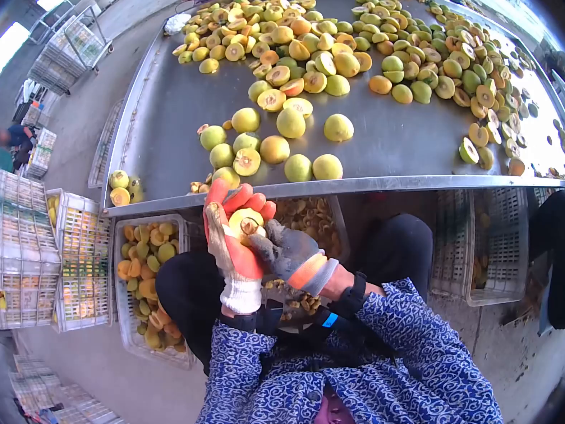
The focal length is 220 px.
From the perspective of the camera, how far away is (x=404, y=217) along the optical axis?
0.346 m

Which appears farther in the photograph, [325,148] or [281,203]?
[281,203]

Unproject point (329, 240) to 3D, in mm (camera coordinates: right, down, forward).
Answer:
(135, 81, 617)

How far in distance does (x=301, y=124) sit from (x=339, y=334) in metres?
0.430

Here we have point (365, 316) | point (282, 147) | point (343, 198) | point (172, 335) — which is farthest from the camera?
point (343, 198)

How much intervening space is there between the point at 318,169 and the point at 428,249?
0.837 feet

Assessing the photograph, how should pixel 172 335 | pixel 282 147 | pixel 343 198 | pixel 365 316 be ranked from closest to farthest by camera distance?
1. pixel 365 316
2. pixel 282 147
3. pixel 172 335
4. pixel 343 198

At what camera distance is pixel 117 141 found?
0.538 metres

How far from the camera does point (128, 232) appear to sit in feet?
2.242

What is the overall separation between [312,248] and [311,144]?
0.270m

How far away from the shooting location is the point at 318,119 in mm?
507

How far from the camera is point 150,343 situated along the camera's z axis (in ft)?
1.964

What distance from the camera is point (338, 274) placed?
318 millimetres

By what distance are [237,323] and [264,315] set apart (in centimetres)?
5.0

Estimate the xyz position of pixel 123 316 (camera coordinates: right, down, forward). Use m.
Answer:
(-0.617, 0.407, 0.629)

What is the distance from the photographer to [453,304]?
0.643 meters

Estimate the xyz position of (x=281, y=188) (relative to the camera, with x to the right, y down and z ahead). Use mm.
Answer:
(-1, -45, 415)

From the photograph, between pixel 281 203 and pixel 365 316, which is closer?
pixel 365 316

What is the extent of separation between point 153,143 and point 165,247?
32.4 cm

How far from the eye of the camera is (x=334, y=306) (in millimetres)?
311

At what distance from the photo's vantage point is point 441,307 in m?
0.658

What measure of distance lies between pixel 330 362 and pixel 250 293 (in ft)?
0.634
